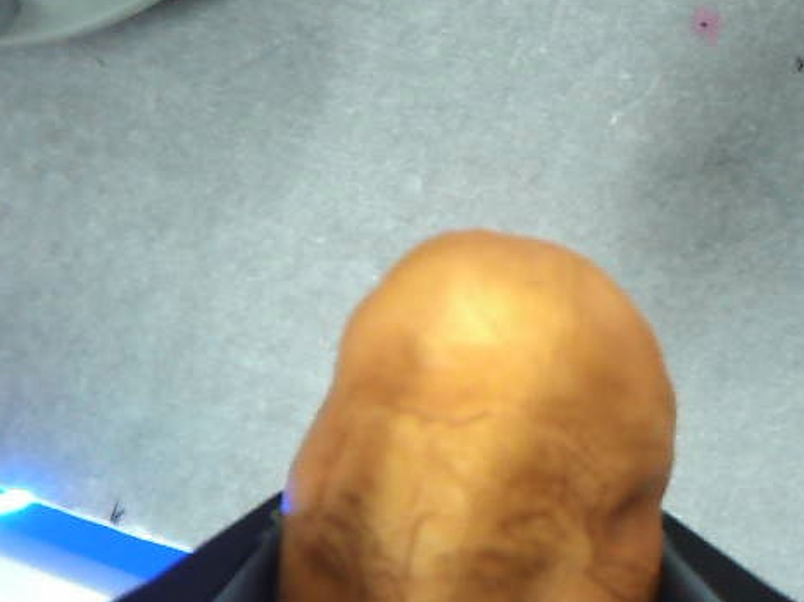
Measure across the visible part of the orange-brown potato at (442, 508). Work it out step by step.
Real size ≈ 4.9 cm
Endpoints: (288, 490), (662, 535)
Size in pixels = √((662 - 288)² + (535 - 490)²) = 377 px
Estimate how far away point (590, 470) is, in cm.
9.2
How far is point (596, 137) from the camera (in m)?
0.292
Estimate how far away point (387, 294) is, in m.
0.099
